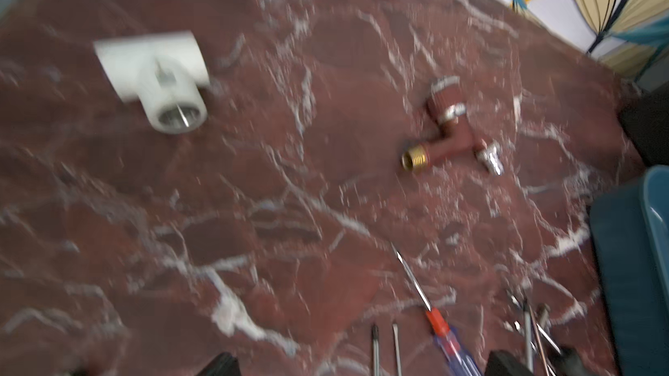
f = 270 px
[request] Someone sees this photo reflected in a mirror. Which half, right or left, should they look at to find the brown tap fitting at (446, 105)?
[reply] left
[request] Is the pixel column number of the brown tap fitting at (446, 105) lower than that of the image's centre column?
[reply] no
